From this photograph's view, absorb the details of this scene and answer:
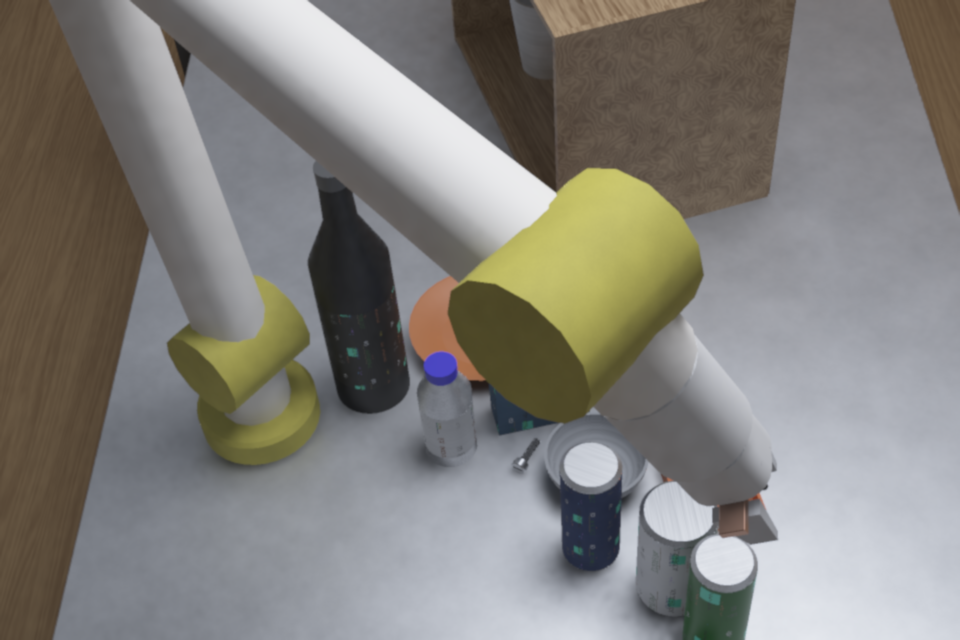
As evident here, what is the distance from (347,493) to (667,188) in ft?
1.588

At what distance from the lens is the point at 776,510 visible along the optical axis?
4.055 feet

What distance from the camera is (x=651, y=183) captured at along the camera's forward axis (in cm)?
143.5

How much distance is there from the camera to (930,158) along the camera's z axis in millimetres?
1533

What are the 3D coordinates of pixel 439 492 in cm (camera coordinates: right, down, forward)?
(-3.9, 16.5, 127.2)

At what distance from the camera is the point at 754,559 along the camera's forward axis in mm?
1053

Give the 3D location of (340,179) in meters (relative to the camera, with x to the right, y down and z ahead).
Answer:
(-0.079, -0.079, 0.751)

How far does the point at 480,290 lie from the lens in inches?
25.42

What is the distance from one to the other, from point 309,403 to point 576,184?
0.679m

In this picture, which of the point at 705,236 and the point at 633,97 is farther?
the point at 705,236

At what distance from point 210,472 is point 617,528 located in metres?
0.409

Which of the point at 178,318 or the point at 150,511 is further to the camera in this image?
the point at 178,318

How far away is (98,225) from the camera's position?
2.891m

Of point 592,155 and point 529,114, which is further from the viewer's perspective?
point 529,114

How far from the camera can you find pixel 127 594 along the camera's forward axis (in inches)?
48.04

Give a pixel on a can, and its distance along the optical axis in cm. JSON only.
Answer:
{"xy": [668, 546], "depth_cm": 108.3}

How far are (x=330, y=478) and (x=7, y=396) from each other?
1511 millimetres

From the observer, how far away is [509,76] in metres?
1.666
